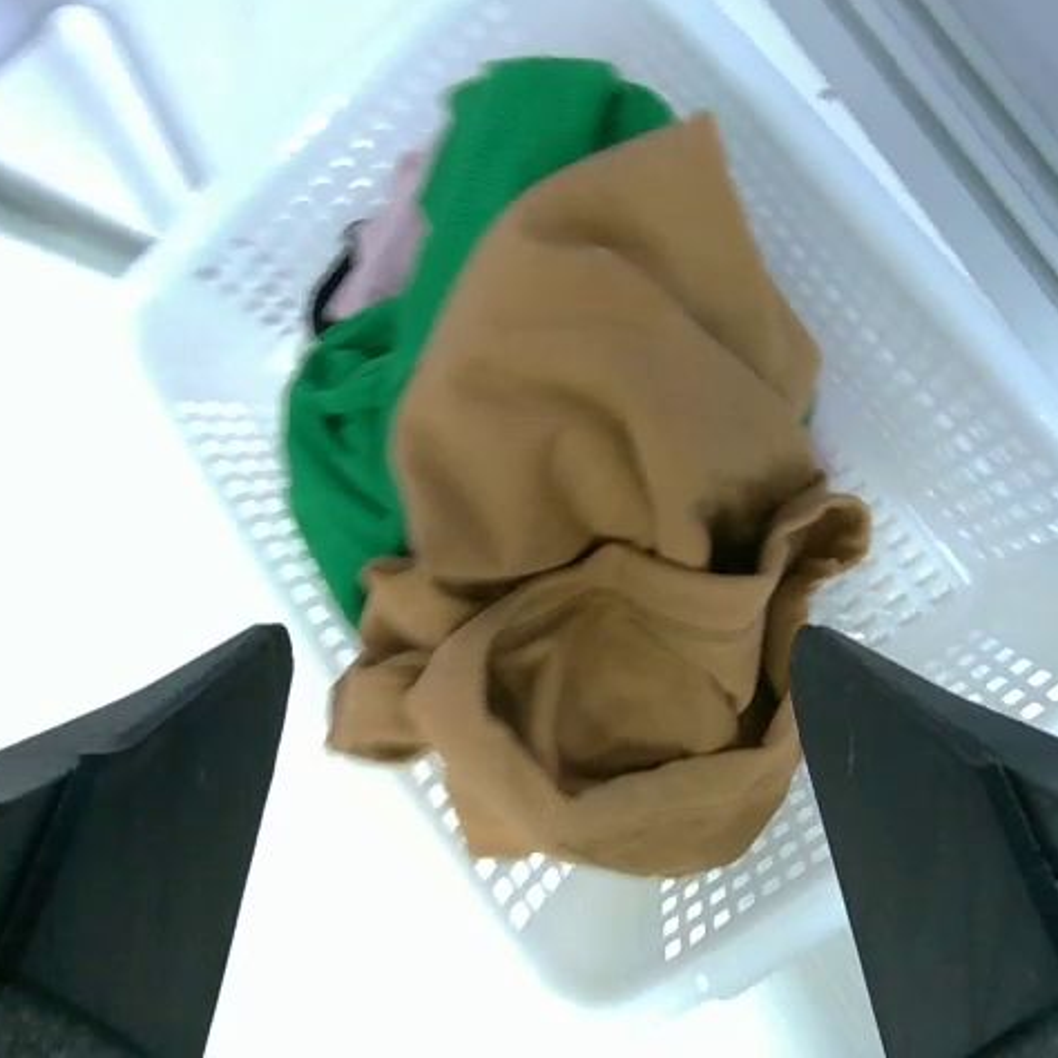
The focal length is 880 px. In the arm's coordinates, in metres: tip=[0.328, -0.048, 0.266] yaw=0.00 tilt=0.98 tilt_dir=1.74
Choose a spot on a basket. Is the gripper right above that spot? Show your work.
Basket: pixel (987, 478)
Going straight down, the gripper lands at: (650, 627)
Gap right in the picture ~ 0.122 m
Gap up in the picture ~ 0.055 m
Picture right, in the arm's axes = (cos(yaw), sin(yaw)) = (cos(0.00), sin(0.00)) = (1.000, 0.000)
Picture up, in the arm's axes = (-sin(yaw), cos(yaw)) = (0.000, 1.000)
Move = gap right * picture right + gap up * picture up = 0.122 * (1.000, 0.000) + 0.055 * (0.000, 1.000) = (0.122, 0.055) m
Goal = tip + move = (0.328, -0.048) + (0.122, 0.055) = (0.450, 0.007) m
Length of the move = sqrt(0.122**2 + 0.055**2) = 0.134 m
Lined up (within 0.02 m)? 0.134 >= 0.02, so no
